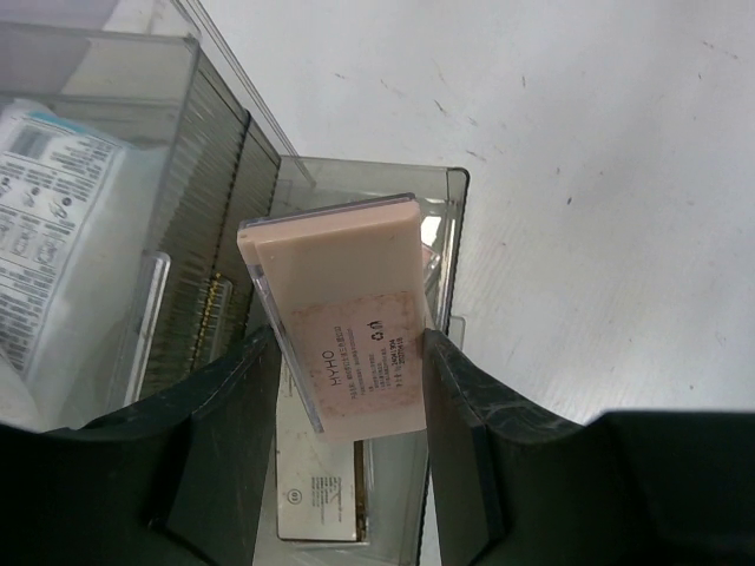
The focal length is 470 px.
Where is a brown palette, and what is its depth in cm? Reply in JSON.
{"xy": [320, 488], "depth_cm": 26.3}
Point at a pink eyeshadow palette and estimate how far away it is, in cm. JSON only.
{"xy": [343, 309], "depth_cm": 13.1}
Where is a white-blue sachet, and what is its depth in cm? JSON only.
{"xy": [53, 248], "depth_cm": 17.6}
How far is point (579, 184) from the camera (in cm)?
30.4
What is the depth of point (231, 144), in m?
0.214
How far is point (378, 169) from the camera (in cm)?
32.6
